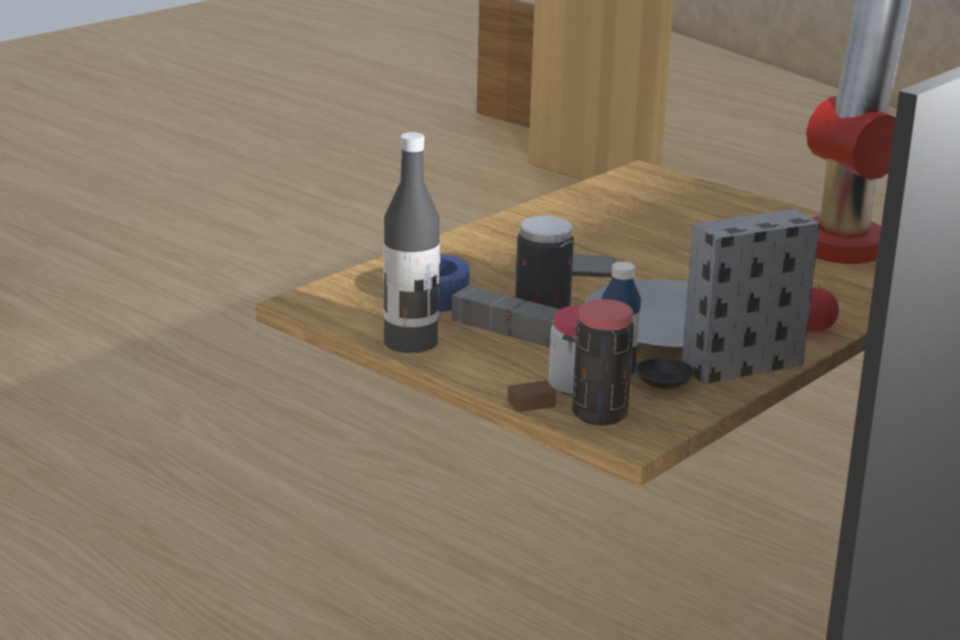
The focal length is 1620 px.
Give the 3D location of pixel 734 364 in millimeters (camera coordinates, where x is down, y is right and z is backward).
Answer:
(60, 342, -2184)

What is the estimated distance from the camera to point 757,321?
2.172 metres

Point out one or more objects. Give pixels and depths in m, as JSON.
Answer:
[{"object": "jar", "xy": [545, 261], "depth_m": 2.329}, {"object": "box", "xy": [503, 315], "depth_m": 2.294}]

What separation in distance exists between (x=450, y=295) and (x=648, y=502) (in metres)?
1.142

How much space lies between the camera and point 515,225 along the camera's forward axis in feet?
8.882

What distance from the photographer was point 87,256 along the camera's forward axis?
4511mm

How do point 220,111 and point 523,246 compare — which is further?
point 220,111

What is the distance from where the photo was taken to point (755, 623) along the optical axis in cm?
297.2

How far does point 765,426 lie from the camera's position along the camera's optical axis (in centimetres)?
368.2

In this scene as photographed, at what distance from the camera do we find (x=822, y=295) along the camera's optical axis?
231.6 centimetres

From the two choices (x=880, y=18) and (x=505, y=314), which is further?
(x=880, y=18)

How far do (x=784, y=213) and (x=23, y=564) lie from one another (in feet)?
5.520

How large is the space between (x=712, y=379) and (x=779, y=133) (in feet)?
12.081

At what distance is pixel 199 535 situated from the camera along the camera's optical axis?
3.200 meters

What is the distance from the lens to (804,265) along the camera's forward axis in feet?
7.114

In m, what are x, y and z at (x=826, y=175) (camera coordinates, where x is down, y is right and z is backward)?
(-0.230, 0.552, -2.589)

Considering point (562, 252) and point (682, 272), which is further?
point (682, 272)

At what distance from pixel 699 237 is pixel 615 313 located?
0.191 meters
